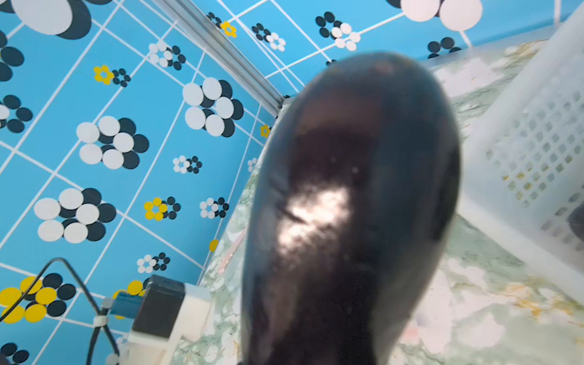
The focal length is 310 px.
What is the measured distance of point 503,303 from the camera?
0.910ft

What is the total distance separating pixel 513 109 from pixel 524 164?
5.0 centimetres

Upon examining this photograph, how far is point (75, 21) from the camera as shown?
22.05 inches

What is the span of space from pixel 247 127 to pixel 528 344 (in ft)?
2.168

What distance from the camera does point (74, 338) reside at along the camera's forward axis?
0.562 m

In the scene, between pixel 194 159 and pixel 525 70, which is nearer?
pixel 525 70

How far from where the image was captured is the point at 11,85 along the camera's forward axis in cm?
50.7

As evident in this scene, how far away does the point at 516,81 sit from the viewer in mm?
265

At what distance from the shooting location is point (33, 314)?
20.63 inches

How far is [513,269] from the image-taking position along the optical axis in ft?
0.936

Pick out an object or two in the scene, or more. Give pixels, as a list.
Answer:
- eggplant [348,217]

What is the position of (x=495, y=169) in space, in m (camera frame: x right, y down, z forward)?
(0.175, -0.009, 0.267)

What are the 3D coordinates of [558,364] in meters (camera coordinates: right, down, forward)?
(0.208, 0.133, 0.234)

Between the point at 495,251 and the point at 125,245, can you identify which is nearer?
the point at 495,251

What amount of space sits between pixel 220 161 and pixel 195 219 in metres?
0.139

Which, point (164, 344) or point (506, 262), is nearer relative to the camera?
point (164, 344)

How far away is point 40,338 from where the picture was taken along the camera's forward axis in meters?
0.530

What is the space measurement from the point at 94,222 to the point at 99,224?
0.011 meters
